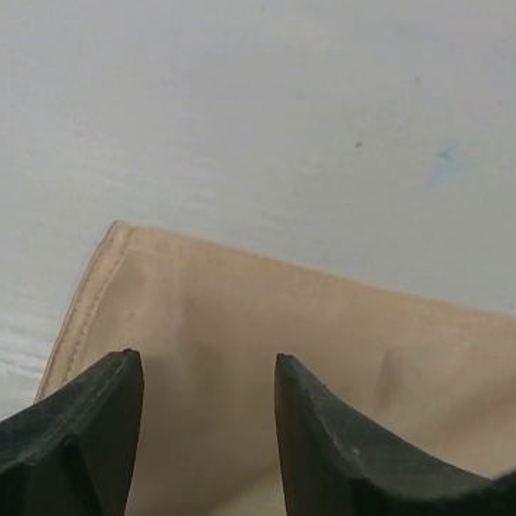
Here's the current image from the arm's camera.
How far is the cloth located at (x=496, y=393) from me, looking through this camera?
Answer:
approx. 17.9 cm
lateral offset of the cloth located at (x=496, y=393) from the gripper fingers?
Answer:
9.3 cm to the right
